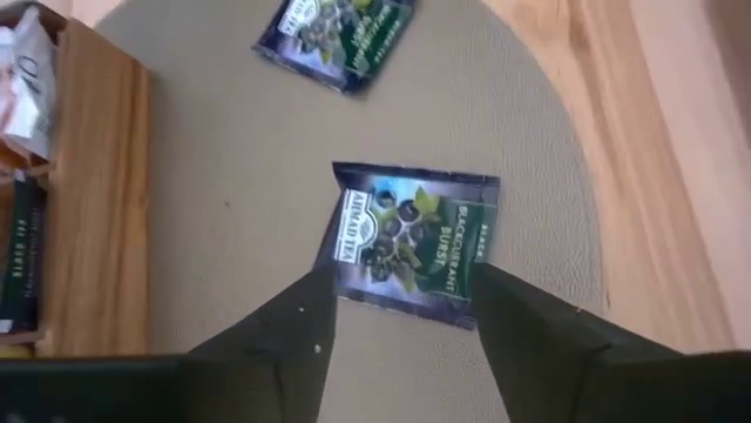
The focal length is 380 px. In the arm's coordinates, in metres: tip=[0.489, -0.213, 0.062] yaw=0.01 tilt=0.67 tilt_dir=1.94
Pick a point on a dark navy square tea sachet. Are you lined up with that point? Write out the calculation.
Dark navy square tea sachet: at (413, 244)
Where the gripper would land if lowered straight down: (434, 291)
Offset right in the picture ~ -0.008 m
Offset up in the picture ~ 0.020 m
Picture right, in the arm's axes = (cos(yaw), sin(yaw)) = (cos(0.01), sin(0.01)) = (1.000, 0.010)
Picture up, in the arm's axes = (-sin(yaw), cos(yaw)) = (-0.010, 1.000)
Move = offset right * picture right + offset up * picture up = -0.008 * (1.000, 0.010) + 0.020 * (-0.010, 1.000) = (-0.008, 0.020) m
Goal = tip + move = (0.489, -0.213) + (-0.008, 0.020) = (0.481, -0.193) m
Distance to move = sqrt((-0.008)**2 + 0.020**2) = 0.022 m
Lined up (within 0.02 m)? 0.022 >= 0.02, so no
